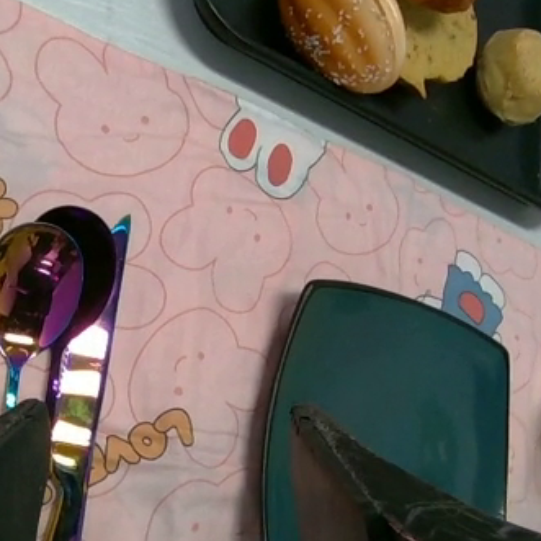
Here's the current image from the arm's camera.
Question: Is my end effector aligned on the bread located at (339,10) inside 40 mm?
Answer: no

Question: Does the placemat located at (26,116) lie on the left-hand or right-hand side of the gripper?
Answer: left

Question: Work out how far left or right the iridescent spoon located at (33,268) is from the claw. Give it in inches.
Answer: left: 2.1 in

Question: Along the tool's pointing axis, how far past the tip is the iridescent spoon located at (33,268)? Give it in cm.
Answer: 8.8 cm

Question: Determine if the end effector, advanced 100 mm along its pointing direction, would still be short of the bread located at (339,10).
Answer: yes

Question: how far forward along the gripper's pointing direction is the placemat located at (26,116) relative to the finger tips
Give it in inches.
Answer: 6.5 in

